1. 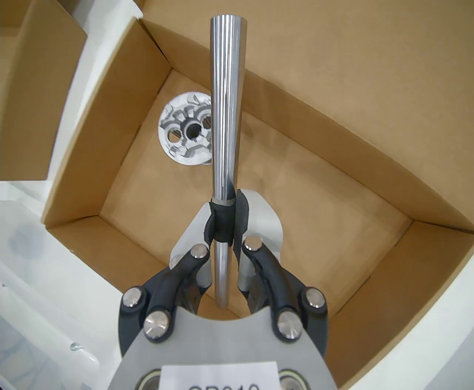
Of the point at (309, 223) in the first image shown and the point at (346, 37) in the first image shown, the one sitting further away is the point at (309, 223) in the first image shown.
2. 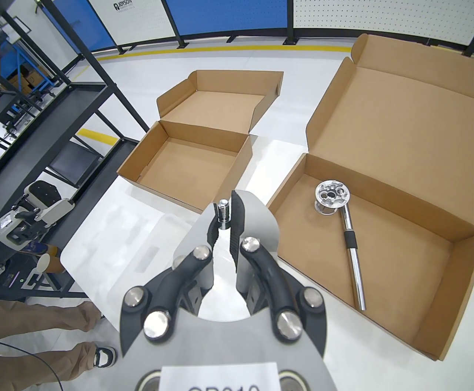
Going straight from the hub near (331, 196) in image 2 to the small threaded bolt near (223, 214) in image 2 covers 282mm.
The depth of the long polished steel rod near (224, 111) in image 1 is 88mm.
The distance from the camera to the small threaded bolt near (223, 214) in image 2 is 119mm.
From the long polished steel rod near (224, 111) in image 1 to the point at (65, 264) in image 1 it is 320mm.
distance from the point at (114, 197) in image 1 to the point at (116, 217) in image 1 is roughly 26mm
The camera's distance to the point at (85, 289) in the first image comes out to 246mm.
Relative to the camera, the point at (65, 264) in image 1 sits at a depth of 249mm.
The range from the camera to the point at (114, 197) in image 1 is 219mm.
